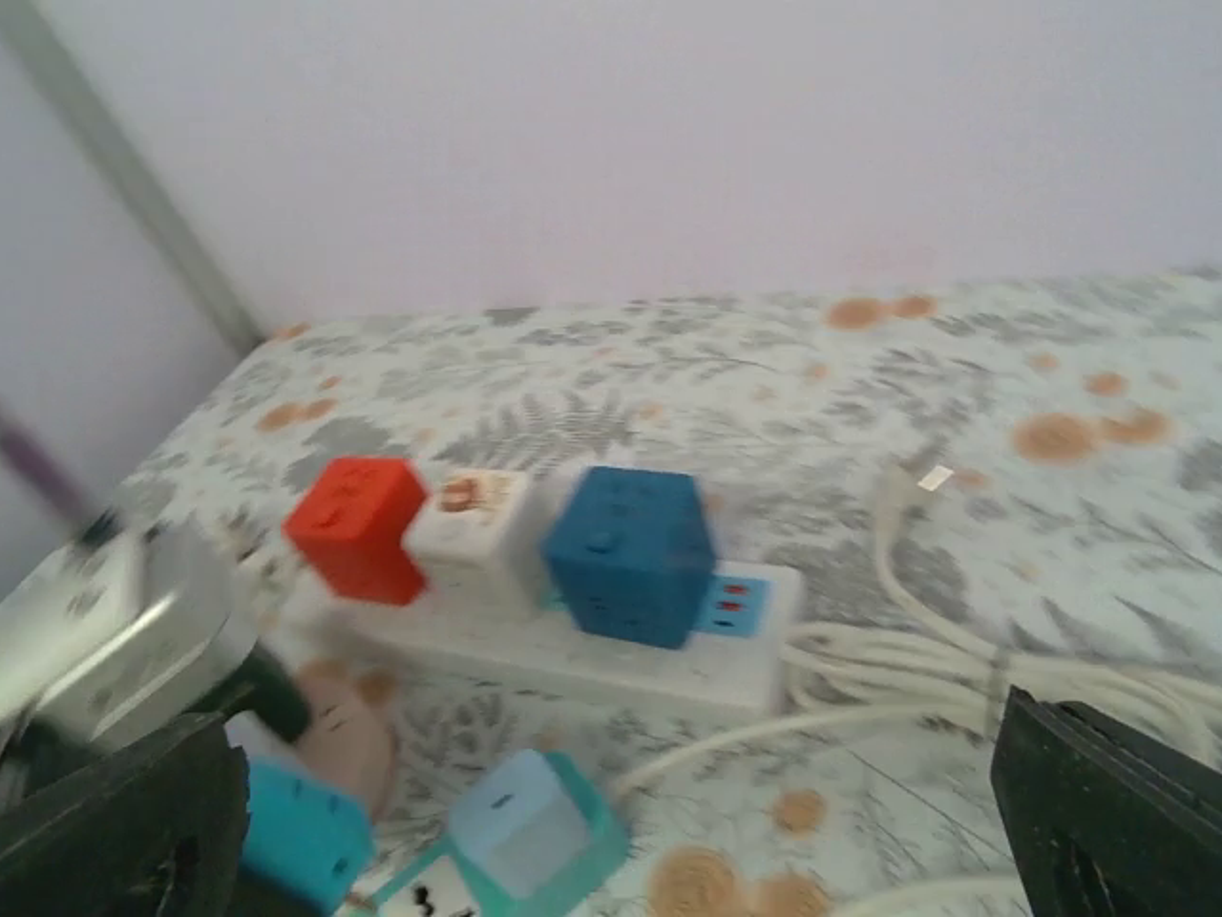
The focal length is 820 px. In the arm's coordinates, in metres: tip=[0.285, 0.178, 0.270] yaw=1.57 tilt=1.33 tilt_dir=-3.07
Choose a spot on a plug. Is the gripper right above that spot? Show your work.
Plug: pixel (529, 826)
Where the gripper would land: below the image
Error right in the image ≈ -0.097 m
Error up in the image ≈ 0.094 m
Image right, in the arm's axes = (cos(yaw), sin(yaw)) = (cos(1.57), sin(1.57)) = (0.001, 1.000)
Image up, in the arm's axes = (-sin(yaw), cos(yaw)) = (-1.000, 0.001)
Move = error right × image right + error up × image up = -0.097 × (0.001, 1.000) + 0.094 × (-1.000, 0.001) = (-0.094, -0.097) m
Target = tip + move = (0.285, 0.178) + (-0.094, -0.097) = (0.191, 0.081) m
Length of the move = √((-0.094)² + (-0.097)²) = 0.135 m
Lined up (within 0.02 m)? 0.135 ≥ 0.02, so no
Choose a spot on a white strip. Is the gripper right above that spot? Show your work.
White strip: pixel (571, 650)
Where the gripper would land: below the image
Error right in the image ≈ -0.099 m
Error up in the image ≈ 0.199 m
Image right, in the arm's axes = (cos(yaw), sin(yaw)) = (cos(1.57), sin(1.57)) = (0.001, 1.000)
Image up, in the arm's axes = (-sin(yaw), cos(yaw)) = (-1.000, 0.001)
Move = error right × image right + error up × image up = -0.099 × (0.001, 1.000) + 0.199 × (-1.000, 0.001) = (-0.199, -0.099) m
Target = tip + move = (0.285, 0.178) + (-0.199, -0.099) = (0.086, 0.079) m
Length of the move = √((-0.199)² + (-0.099)²) = 0.222 m
Lined up (within 0.02 m)? 0.222 ≥ 0.02, so no
